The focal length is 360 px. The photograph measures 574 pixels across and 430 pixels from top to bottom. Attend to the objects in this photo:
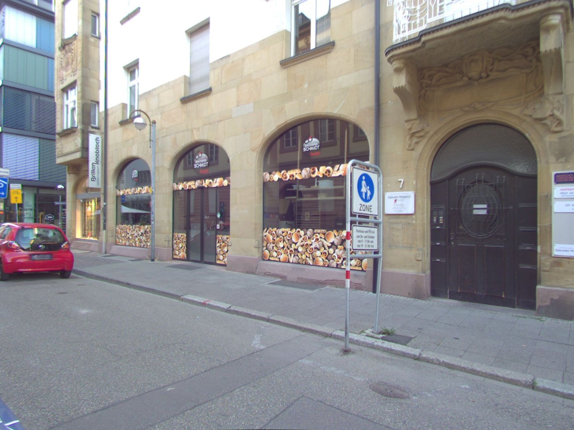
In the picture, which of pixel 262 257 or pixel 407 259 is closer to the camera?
pixel 407 259

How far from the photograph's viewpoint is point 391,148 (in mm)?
6848

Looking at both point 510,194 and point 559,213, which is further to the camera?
point 510,194

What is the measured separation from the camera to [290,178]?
8.57m

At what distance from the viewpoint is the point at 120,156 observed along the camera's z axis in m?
13.7

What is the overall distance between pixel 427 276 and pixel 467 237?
0.93 metres

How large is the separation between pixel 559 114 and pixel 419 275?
10.2 ft

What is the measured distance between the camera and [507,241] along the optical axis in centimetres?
603

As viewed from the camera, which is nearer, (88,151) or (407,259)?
(407,259)

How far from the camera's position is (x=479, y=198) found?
20.7 ft

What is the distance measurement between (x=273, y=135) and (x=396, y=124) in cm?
314

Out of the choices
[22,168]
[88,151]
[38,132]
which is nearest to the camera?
[88,151]

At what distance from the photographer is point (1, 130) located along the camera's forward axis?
2419 cm

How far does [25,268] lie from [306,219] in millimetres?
15959

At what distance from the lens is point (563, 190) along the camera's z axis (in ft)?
17.4

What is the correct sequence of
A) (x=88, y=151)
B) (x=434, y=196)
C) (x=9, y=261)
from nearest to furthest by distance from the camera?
(x=434, y=196), (x=9, y=261), (x=88, y=151)

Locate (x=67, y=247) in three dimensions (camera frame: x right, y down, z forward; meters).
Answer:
(-5.95, 0.86, 9.40)

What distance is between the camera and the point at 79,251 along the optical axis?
15.9 metres

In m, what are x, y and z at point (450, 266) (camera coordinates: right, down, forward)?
(2.89, 0.89, 6.52)

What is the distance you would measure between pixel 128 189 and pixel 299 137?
9.12 m

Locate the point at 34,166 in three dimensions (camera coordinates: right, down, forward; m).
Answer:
(-19.01, -3.52, 25.85)

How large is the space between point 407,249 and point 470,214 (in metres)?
1.20

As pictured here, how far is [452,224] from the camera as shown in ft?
21.3
